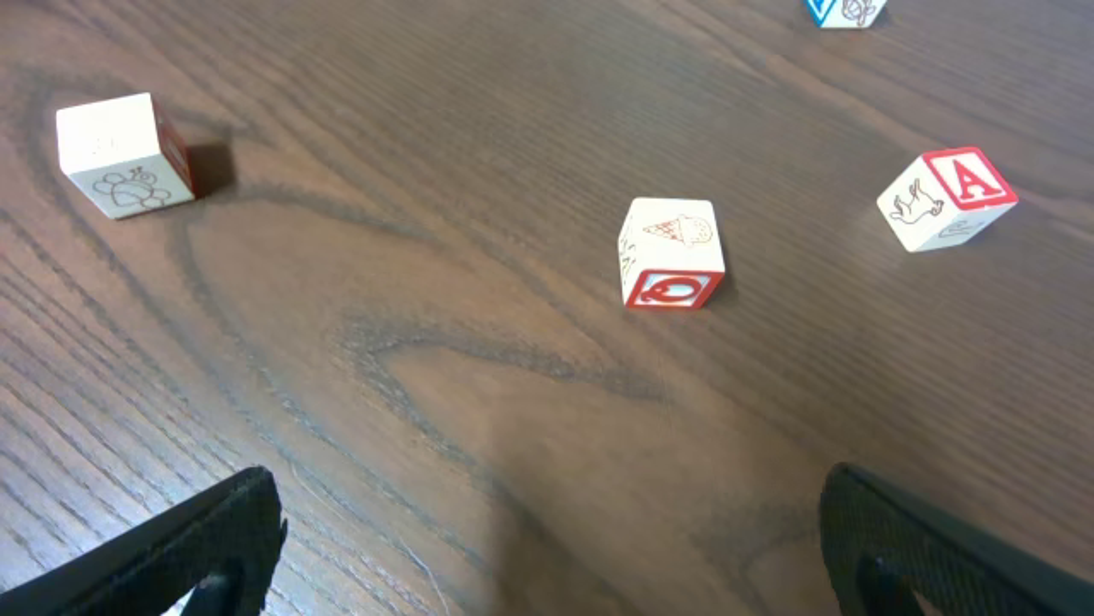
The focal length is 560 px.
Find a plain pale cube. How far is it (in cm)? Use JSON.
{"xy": [125, 154], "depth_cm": 19.0}
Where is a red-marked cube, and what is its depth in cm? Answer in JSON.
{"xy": [672, 254], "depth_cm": 19.0}
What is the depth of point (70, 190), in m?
0.214
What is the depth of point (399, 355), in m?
0.195
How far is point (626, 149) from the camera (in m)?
0.249
